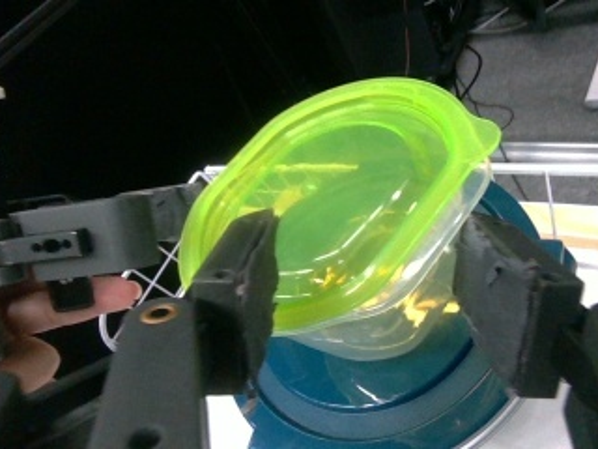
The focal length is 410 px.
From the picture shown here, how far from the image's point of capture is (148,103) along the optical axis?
117.2cm

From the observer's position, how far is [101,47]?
1061 mm

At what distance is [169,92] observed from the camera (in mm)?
1215

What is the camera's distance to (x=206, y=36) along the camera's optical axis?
128.5 cm

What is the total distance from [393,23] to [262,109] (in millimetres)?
598

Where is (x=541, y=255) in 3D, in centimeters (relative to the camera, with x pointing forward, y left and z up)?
(7.7, -4.8, -0.6)

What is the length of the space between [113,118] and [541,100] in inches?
53.51

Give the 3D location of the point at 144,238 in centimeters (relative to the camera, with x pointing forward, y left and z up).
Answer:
(13.5, 5.0, -0.5)

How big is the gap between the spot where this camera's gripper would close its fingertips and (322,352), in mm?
69

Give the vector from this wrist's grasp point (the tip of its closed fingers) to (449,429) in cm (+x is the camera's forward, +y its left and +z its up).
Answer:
(1.5, -3.2, -5.7)

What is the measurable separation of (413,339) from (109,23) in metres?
1.19

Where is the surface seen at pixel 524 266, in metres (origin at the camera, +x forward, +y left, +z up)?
(0.072, -0.042, -0.008)

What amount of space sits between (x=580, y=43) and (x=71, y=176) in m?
1.72

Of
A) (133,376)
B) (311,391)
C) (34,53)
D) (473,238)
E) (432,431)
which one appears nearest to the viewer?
(133,376)

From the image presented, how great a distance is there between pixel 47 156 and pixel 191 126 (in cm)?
41.2

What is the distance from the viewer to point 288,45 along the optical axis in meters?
1.47

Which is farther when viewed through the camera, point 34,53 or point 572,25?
point 572,25

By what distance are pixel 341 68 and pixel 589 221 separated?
1198mm

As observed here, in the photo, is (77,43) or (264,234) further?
(77,43)

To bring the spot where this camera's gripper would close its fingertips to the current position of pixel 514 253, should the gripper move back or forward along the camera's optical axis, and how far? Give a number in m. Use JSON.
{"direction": "back", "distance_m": 0.034}

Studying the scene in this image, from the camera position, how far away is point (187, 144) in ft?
4.21

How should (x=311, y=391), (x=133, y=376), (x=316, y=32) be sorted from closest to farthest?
(x=133, y=376), (x=311, y=391), (x=316, y=32)

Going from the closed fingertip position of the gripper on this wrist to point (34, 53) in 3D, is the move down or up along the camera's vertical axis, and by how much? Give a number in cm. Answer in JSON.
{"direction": "up", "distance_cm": 39.8}

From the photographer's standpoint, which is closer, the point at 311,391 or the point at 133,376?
the point at 133,376

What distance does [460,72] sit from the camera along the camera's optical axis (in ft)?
5.38

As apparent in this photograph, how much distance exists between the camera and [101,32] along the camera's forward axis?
1052 millimetres

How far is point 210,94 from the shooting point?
1322 mm
